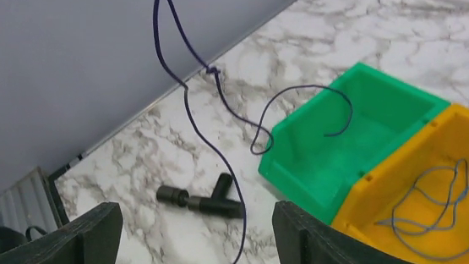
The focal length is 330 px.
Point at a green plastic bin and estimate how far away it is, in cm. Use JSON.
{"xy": [313, 167], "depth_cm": 43.7}
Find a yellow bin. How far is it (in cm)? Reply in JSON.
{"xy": [447, 140], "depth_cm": 34.6}
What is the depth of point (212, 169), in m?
0.500
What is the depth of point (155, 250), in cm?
45.0
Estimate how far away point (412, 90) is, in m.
0.360
